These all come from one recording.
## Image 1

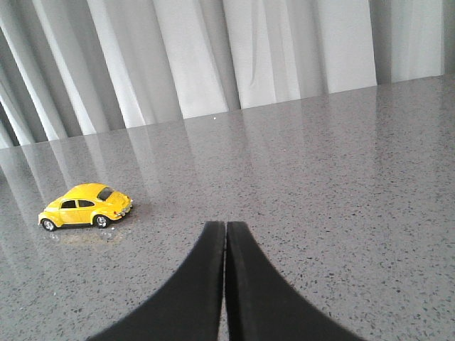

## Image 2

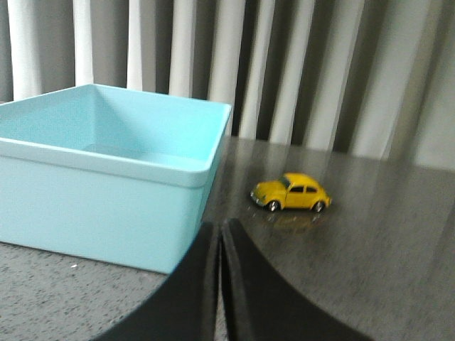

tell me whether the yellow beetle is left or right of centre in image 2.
right
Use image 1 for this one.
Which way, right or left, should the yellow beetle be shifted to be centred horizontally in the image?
right
